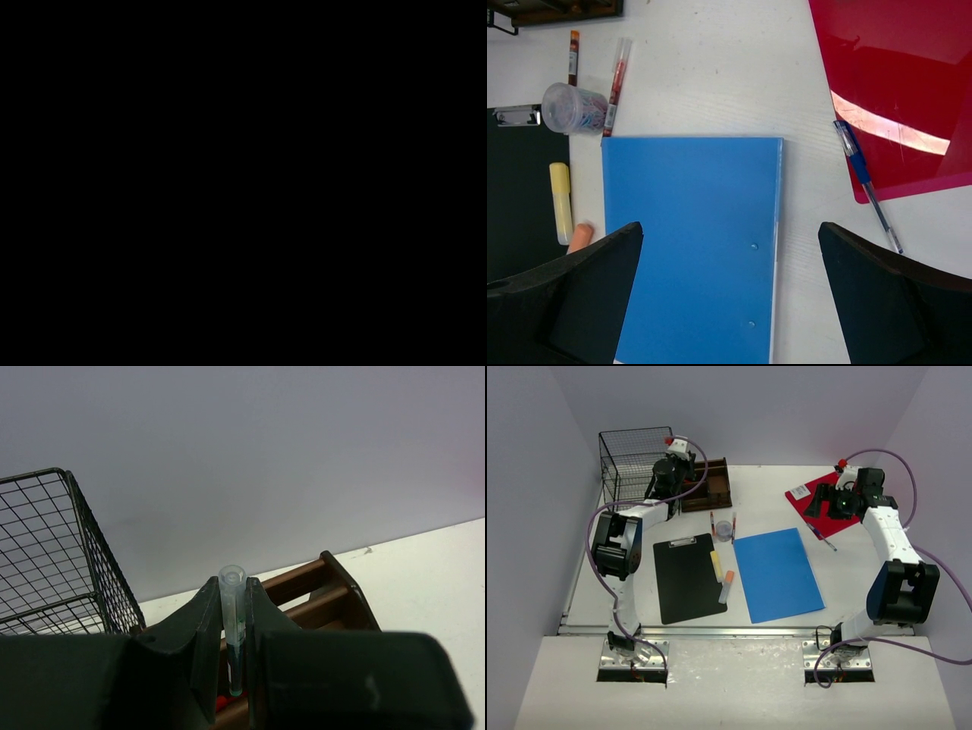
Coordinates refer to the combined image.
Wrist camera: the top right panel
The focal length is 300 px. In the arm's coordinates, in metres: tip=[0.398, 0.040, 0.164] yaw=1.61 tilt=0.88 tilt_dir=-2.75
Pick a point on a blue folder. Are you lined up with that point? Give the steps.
Blue folder: at (692, 242)
Where the gripper would land if lowered vertically: (794, 200)
Offset right in the picture ~ -0.119 m
Offset up in the picture ~ -0.052 m
Picture right, in the arm's axes = (cos(yaw), sin(yaw)) = (cos(1.61), sin(1.61)) = (-0.039, 0.999)
Picture up, in the arm's axes = (-sin(yaw), cos(yaw)) = (-0.999, -0.039)
Move = offset right * picture right + offset up * picture up = -0.119 * (-0.039, 0.999) + (-0.052) * (-0.999, -0.039) = (0.057, -0.117) m
New position = tip + move = (0.398, 0.040) + (0.057, -0.117) = (0.455, -0.077) m
Distance to move = sqrt(0.057**2 + (-0.117)**2) = 0.130 m
Lined up (within 0.02 m)? 0.130 >= 0.02, so no
